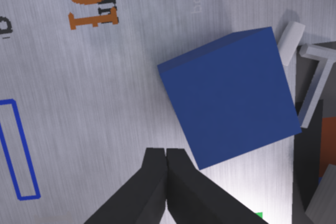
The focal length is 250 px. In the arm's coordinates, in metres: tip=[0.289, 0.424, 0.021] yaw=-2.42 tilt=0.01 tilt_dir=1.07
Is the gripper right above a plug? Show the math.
Plug: at (290, 41)
Where the gripper would land: (160, 132)
Gap right in the picture: about 0.078 m
Gap up in the picture: about 0.065 m
Picture right, in the arm's axes = (cos(yaw), sin(yaw)) = (cos(-2.42), sin(-2.42)) = (-0.751, -0.661)
Picture up, in the arm's axes = (-sin(yaw), cos(yaw)) = (0.661, -0.751)
Move = gap right * picture right + gap up * picture up = 0.078 * (-0.751, -0.661) + 0.065 * (0.661, -0.751) = (-0.016, -0.100) m
Goal = tip + move = (0.289, 0.424) + (-0.016, -0.100) = (0.273, 0.324) m
Distance to move = sqrt((-0.016)^2 + (-0.100)^2) = 0.101 m
Lined up (within 0.02 m)? 0.101 >= 0.02, so no
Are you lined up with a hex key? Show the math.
Hex key: at (317, 80)
Where the gripper would land: (160, 132)
Gap right in the picture: about 0.100 m
Gap up in the picture: about 0.041 m
Picture right, in the arm's axes = (cos(yaw), sin(yaw)) = (cos(-2.42), sin(-2.42)) = (-0.751, -0.661)
Picture up, in the arm's axes = (-sin(yaw), cos(yaw)) = (0.661, -0.751)
Move = gap right * picture right + gap up * picture up = 0.100 * (-0.751, -0.661) + 0.041 * (0.661, -0.751) = (-0.048, -0.097) m
Goal = tip + move = (0.289, 0.424) + (-0.048, -0.097) = (0.241, 0.327) m
Distance to move = sqrt((-0.048)^2 + (-0.097)^2) = 0.108 m
Lined up (within 0.02 m)? 0.108 >= 0.02, so no
